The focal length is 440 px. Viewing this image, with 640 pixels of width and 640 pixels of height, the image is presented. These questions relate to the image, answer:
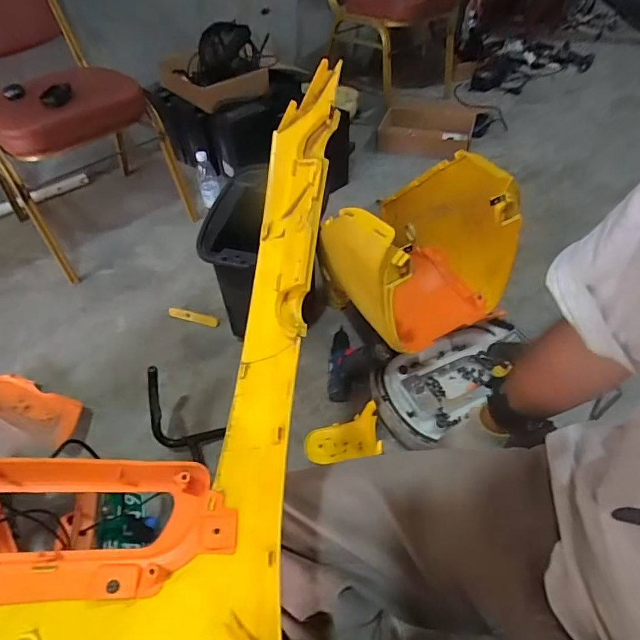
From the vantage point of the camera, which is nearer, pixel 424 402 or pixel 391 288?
pixel 391 288

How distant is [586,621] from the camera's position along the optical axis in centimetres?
34.8

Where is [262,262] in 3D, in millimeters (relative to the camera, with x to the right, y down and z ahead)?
(-50, -50, 374)

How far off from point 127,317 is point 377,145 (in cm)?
126.4

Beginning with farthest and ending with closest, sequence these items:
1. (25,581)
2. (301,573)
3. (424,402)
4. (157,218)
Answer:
(157,218) → (424,402) → (301,573) → (25,581)

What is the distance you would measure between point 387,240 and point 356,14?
212.6 centimetres

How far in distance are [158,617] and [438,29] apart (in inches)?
95.25

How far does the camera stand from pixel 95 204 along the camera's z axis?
5.552 feet

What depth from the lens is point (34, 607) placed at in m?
0.312

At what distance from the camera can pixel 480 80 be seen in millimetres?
2384

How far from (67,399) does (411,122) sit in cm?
187.0

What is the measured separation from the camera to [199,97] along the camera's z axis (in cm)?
159.7

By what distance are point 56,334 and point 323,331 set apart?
0.756 meters

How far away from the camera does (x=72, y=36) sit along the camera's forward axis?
1378mm

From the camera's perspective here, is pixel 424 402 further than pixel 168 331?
No

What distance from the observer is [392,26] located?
2072 millimetres

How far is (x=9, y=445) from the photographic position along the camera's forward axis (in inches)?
37.26

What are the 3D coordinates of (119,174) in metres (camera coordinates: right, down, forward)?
(-0.797, -0.579, 1.725)

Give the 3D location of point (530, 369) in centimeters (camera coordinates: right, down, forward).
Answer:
(22.1, 5.2, 47.6)

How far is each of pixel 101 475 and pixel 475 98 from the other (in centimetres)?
249.4

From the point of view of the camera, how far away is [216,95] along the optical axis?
5.235 ft

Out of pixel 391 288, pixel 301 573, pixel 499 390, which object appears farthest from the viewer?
pixel 391 288

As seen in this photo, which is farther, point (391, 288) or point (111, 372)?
point (111, 372)
